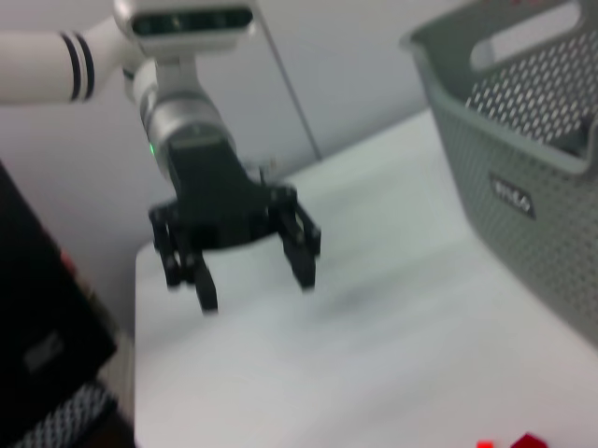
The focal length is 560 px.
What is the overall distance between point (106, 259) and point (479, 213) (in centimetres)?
61.8

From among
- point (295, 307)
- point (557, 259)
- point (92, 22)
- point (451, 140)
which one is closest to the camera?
point (557, 259)

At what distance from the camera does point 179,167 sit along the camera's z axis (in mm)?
425

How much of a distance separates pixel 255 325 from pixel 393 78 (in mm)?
477

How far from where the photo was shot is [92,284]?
89.4 cm

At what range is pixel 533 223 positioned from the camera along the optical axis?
1.229 ft

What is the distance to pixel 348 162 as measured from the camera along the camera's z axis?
0.829m

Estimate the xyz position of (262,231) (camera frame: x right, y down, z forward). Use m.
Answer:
(-0.031, 0.004, 0.404)

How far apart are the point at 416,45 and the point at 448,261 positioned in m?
0.199

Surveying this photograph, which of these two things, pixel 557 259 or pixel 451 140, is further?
pixel 451 140

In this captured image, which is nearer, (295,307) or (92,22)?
(295,307)

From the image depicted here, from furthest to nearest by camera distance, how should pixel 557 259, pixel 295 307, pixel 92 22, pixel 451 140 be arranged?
pixel 92 22
pixel 295 307
pixel 451 140
pixel 557 259

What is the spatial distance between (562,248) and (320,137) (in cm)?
56.9

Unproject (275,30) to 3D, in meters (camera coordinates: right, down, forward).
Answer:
(-0.042, -0.275, 0.797)

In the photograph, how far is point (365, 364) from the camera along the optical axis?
46.2 cm

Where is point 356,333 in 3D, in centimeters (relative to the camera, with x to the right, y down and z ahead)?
(4.5, 9.5, 49.9)

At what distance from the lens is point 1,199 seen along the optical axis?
2.137 feet

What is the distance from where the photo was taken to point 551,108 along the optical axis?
0.568 metres

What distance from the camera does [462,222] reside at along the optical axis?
57.9 cm

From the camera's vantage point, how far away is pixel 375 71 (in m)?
0.854

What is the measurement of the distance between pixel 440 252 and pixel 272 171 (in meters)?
0.398

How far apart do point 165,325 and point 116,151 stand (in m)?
0.307
